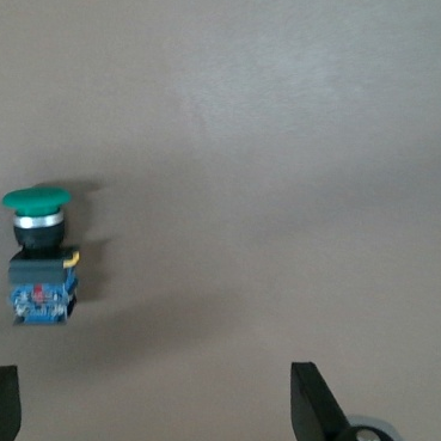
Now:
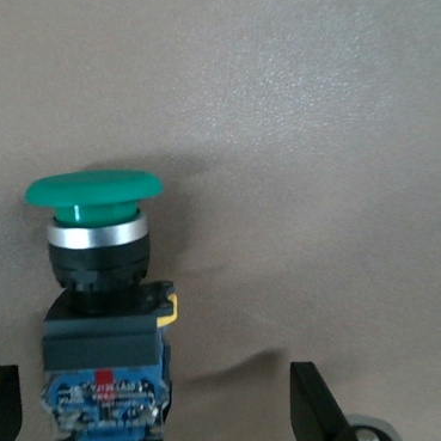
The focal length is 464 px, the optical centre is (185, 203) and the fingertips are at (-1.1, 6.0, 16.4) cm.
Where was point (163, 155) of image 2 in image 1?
[74, 180]
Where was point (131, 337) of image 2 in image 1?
[51, 269]
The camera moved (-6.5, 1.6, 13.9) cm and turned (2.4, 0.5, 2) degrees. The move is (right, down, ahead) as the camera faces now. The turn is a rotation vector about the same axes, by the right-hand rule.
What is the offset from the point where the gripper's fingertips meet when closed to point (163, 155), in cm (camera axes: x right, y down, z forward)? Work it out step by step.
Match in image 1: (74, 180)
Lens distortion: small
With the camera's turn undone = (74, 180) rotated by (-2.4, -0.5, -2) degrees = (69, 203)
Parallax in x = 69 - 163 = -94 px
Pixels from centre = 69 - 185 = -116 px
Depth = (focal length * move right - pixels from centre * move ahead) / parallax = (464 * (-6.5) - (-116) * 13.9) / (-94) = (-3016 - (-1612.4)) / (-94) = -1403.6 / (-94) = 14.9 cm
Right of the camera = (x - centre x) * depth / focal length = (163 - 185) * 14.9 / 464 = -0.7 cm
Down from the camera = (y - centre y) * depth / focal length = (155 - 203) * 14.9 / 464 = -1.5 cm
Offset = (right, down, depth) - fingertips = (-0.7, -1.5, 14.9) - (-1.1, 6.0, 16.4) = (0.4, -7.5, -1.5) cm
Between the fingers? no
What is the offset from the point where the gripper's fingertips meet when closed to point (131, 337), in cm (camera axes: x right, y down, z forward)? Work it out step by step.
Match in image 1: (51, 269)
Lens distortion: small
With the camera's turn undone = (51, 269) rotated by (-2.4, -0.5, -2) degrees = (48, 294)
Parallax in x = 48 - 131 = -83 px
Pixels from centre = 48 - 185 = -137 px
Depth = (focal length * move right - pixels from centre * move ahead) / parallax = (464 * (-6.5) - (-137) * 13.9) / (-83) = (-3016 - (-1904.3)) / (-83) = -1111.7 / (-83) = 13.4 cm
Right of the camera = (x - centre x) * depth / focal length = (131 - 185) * 13.4 / 464 = -1.6 cm
Down from the camera = (y - centre y) * depth / focal length = (337 - 203) * 13.4 / 464 = 3.9 cm
Offset = (right, down, depth) - fingertips = (-1.6, 3.9, 13.4) - (-1.1, 6.0, 16.4) = (-0.5, -2.1, -3.0) cm
Between the fingers? no
